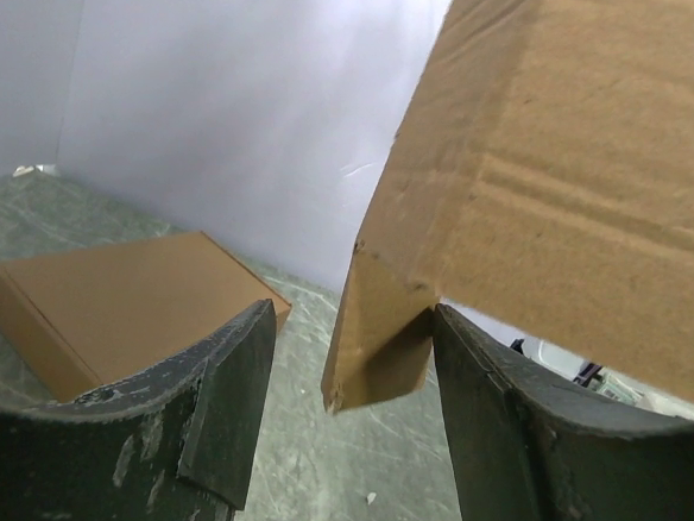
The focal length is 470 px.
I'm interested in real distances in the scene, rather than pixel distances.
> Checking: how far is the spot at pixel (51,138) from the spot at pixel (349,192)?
~488 mm
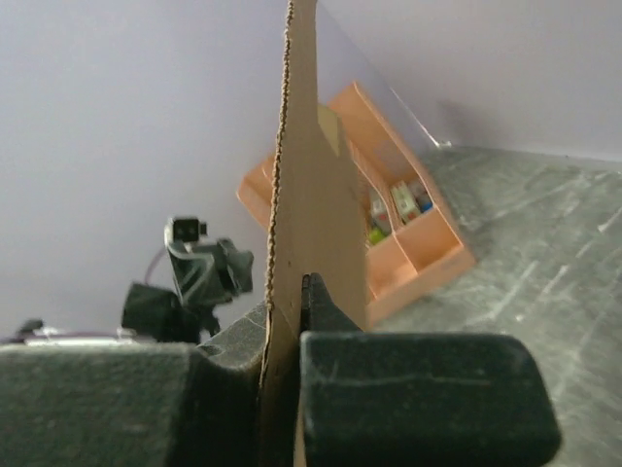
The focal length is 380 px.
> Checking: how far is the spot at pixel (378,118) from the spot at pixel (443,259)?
~292 mm
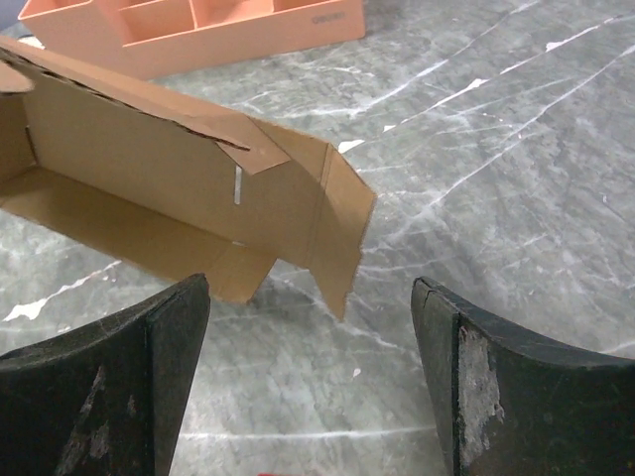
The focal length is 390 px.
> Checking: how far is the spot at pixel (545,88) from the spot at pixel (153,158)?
~299 mm
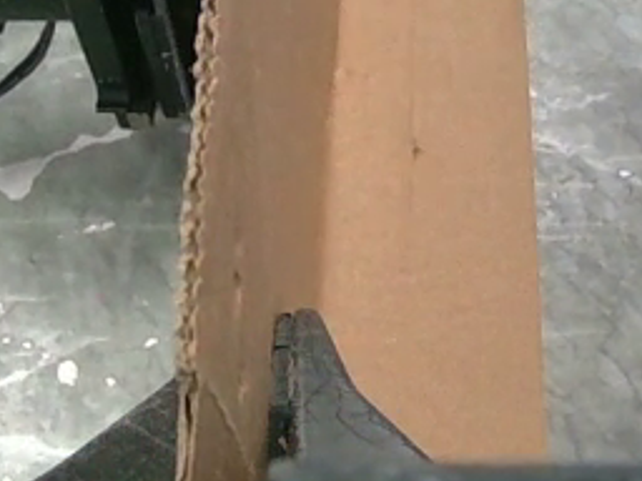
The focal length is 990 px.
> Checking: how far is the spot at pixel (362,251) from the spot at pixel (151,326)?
~131 mm
